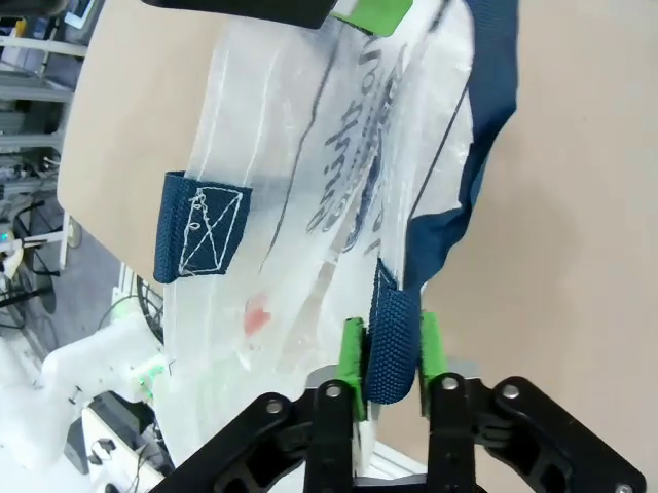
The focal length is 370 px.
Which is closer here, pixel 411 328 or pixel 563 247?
pixel 411 328

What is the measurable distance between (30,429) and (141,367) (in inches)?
10.39

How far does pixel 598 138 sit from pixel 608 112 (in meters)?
0.03

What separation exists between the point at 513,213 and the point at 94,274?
1.72 meters

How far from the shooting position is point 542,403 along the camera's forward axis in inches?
3.20

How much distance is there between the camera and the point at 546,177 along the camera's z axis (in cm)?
27.9

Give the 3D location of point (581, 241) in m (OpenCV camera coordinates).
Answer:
(0.222, -0.013, 0.270)

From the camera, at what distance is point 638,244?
243mm

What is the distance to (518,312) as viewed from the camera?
0.30 m

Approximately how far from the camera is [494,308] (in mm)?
310

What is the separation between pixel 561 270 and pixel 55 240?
2.01 m

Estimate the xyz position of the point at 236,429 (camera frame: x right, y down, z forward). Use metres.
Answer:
(-0.022, 0.044, 0.087)

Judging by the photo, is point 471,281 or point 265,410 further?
point 471,281

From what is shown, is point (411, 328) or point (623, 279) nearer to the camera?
point (411, 328)

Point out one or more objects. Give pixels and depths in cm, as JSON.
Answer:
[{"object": "navy handle", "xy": [395, 350], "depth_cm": 11.5}]

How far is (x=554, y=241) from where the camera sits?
0.28 meters

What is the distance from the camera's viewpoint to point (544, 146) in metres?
0.28

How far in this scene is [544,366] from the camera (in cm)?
29.3
